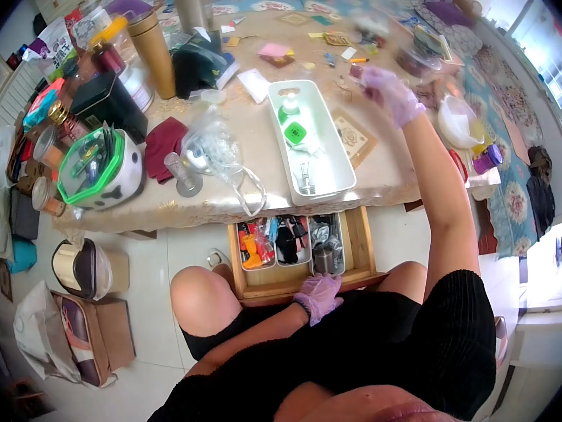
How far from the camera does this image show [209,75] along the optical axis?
0.394m

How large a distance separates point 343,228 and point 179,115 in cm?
57.7

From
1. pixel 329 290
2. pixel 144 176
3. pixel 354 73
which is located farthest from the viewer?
pixel 329 290

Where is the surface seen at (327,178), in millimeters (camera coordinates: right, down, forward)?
(82, -58, 372)

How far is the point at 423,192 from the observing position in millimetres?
309

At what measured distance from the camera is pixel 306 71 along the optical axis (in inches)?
18.34

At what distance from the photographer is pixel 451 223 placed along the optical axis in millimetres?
259

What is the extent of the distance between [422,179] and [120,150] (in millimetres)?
504

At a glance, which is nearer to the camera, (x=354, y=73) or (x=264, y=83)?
(x=354, y=73)

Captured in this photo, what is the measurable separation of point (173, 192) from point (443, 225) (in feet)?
1.561

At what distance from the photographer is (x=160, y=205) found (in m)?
0.363

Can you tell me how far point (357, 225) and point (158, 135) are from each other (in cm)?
56.4

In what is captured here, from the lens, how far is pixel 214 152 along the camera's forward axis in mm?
346

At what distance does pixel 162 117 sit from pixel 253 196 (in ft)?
0.988

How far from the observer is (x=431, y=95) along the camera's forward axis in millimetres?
442

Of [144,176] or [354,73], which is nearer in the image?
[354,73]

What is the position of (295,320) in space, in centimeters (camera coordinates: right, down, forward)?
(2.7, 20.4, 36.8)

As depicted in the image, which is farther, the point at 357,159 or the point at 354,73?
the point at 357,159

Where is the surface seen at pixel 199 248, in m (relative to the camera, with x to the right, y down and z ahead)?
(-0.332, 0.154, 0.833)

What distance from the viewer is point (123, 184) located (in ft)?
0.981

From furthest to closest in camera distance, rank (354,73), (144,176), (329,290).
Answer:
(329,290) > (144,176) > (354,73)

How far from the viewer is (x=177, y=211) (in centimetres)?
37.7

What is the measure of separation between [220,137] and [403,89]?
1.100 feet
